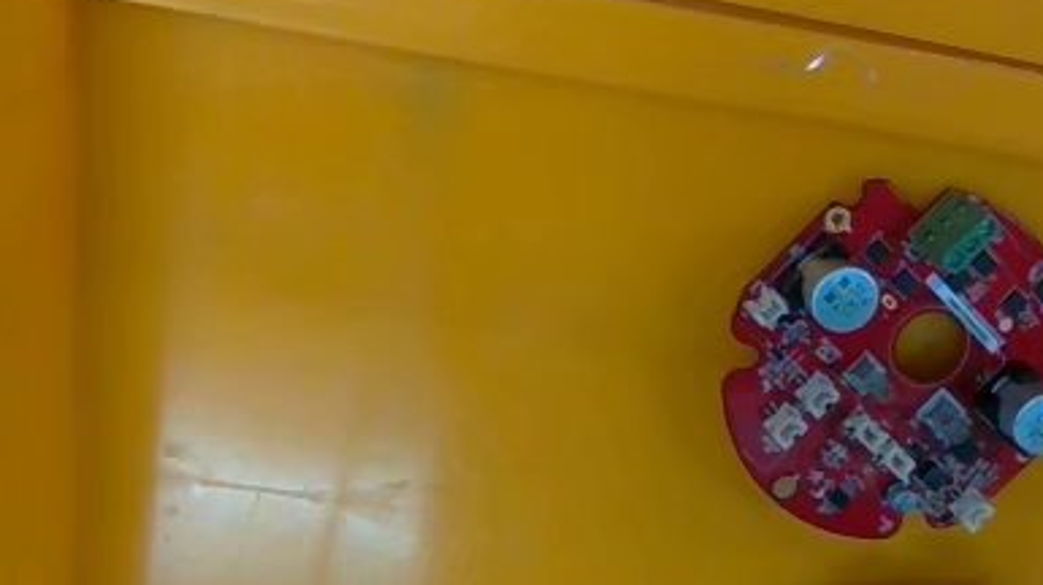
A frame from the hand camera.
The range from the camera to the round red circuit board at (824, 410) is 26.0 cm.
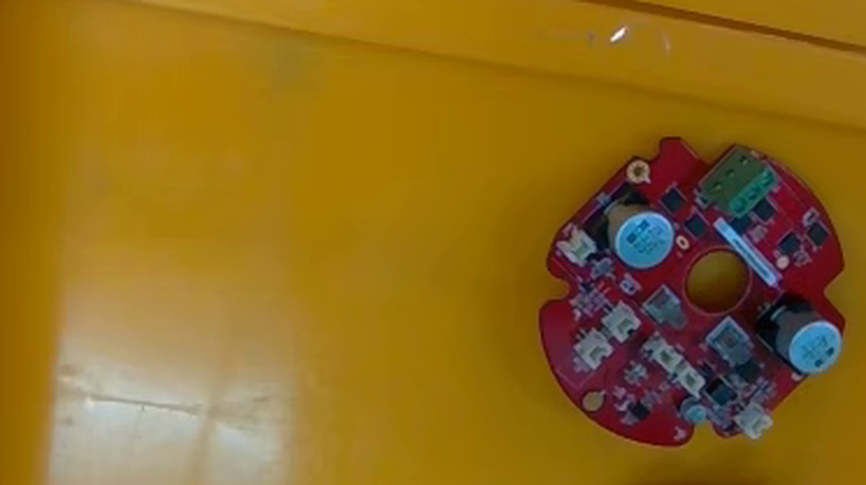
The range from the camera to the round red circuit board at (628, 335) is 26.0 cm.
